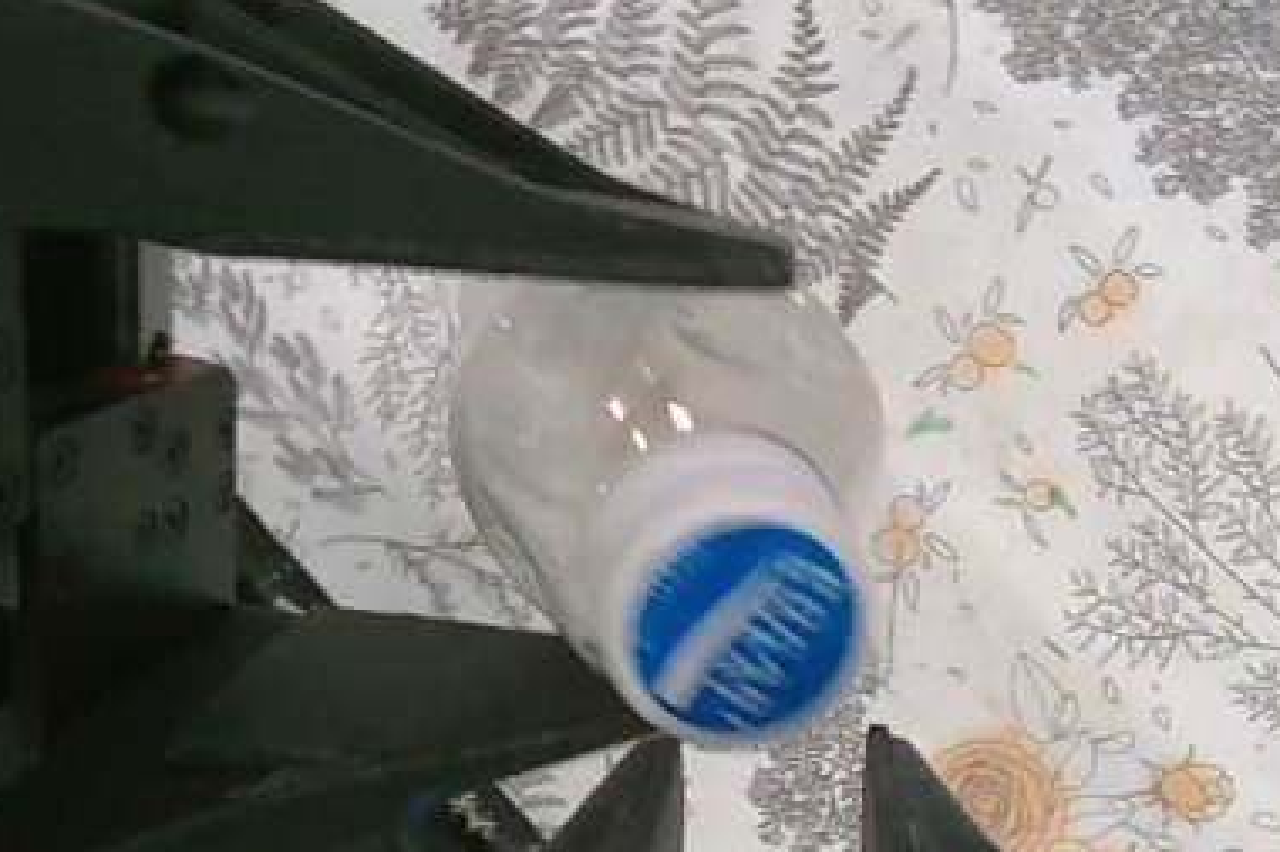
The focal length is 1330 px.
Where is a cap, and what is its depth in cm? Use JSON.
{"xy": [729, 617], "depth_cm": 13.8}
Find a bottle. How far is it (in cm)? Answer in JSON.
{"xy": [668, 449], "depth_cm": 14.9}
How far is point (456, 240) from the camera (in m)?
0.145
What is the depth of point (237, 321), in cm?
41.0
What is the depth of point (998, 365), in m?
0.362
